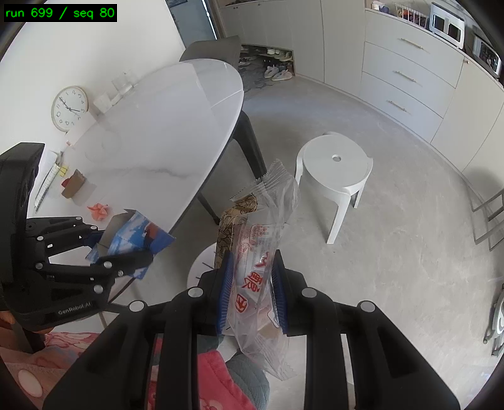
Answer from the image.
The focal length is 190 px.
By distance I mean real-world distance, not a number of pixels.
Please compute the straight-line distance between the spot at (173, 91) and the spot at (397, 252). Approximately 51.4 inches.
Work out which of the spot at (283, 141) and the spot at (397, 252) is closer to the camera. It's the spot at (397, 252).
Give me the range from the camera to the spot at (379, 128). The depth is 49.8 inches.
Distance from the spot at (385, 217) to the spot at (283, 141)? About 34.5 inches apart.
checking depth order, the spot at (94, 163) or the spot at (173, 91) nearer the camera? the spot at (94, 163)
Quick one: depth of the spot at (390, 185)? It's roughly 40.6 inches from the lens.
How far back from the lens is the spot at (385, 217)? Approximately 37.5 inches.
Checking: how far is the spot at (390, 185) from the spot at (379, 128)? I get 23.2 inches.
